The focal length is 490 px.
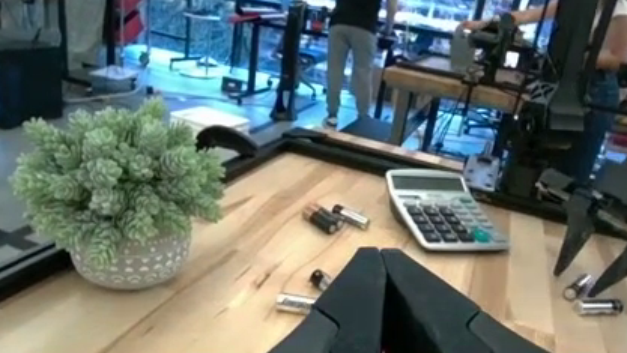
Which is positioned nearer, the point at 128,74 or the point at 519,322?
the point at 519,322

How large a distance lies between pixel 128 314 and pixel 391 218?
1.126 ft

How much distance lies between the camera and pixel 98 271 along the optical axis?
0.378 metres

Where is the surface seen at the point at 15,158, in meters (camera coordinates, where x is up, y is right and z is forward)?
(0.106, -1.761, 2.952)

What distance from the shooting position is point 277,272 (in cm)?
46.3

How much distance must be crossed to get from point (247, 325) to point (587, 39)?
1.815ft

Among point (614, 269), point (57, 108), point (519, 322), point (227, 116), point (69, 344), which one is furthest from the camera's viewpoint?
point (57, 108)

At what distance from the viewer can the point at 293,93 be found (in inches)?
176.09

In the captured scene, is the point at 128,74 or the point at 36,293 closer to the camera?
the point at 36,293

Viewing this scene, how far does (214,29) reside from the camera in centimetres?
495.4

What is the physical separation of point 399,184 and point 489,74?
56.57 inches

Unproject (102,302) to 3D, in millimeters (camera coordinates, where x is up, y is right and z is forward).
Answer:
(-100, -166, 390)

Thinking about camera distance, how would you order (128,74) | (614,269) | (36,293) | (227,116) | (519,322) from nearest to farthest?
(36,293) → (519,322) → (614,269) → (227,116) → (128,74)

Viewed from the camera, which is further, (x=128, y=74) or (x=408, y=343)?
(x=128, y=74)

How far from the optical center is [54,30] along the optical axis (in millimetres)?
3795

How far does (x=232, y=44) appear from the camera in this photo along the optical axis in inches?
196.16

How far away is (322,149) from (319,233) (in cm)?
27.9

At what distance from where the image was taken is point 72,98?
4.029 metres

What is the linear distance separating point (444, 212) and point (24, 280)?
0.449 m

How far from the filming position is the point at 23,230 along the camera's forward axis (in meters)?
2.182

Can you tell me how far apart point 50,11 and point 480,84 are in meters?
3.363

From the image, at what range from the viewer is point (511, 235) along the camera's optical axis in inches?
24.37

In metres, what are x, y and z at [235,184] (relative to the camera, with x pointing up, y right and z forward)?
(-0.010, -0.104, 0.660)
